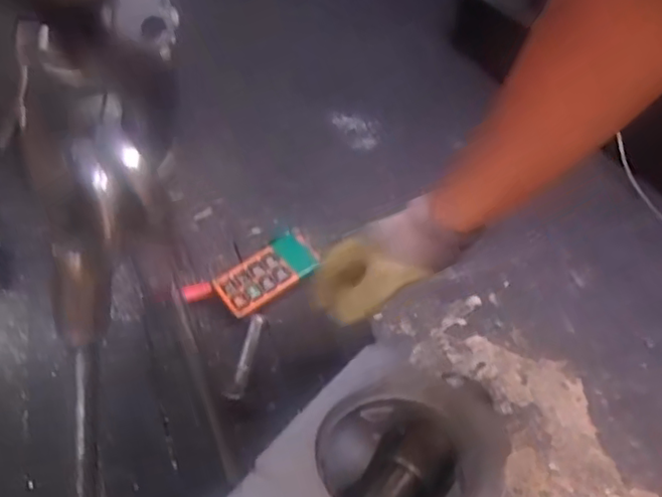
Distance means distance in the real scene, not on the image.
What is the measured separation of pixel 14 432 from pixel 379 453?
457mm

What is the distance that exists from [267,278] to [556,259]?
2.654 feet

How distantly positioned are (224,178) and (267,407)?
1.003 metres

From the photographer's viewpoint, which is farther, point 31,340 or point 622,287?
point 622,287

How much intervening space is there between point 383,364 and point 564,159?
28.9 centimetres

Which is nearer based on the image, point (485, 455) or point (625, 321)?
point (485, 455)

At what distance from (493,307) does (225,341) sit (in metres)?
0.697

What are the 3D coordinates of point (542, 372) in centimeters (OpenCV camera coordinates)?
(41.8, 24.5, 125.6)

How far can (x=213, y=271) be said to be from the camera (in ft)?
3.347

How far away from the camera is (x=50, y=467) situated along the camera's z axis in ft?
2.449

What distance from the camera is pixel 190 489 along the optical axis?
74.6 cm

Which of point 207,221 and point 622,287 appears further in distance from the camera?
point 207,221

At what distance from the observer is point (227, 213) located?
5.306ft

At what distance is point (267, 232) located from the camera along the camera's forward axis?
1.643m

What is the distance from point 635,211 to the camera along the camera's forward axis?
4.806ft

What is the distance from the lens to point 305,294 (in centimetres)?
96.1

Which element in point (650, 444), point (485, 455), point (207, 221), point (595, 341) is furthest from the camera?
point (207, 221)

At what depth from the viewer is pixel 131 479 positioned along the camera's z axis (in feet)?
2.440

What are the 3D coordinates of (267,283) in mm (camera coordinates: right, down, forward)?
(-94, 51, 938)

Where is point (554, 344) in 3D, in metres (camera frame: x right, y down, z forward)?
(0.465, 0.199, 1.321)

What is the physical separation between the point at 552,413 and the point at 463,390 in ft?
1.885

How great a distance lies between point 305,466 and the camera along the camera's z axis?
57.6 centimetres

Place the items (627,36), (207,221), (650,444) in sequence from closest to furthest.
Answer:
1. (627,36)
2. (650,444)
3. (207,221)
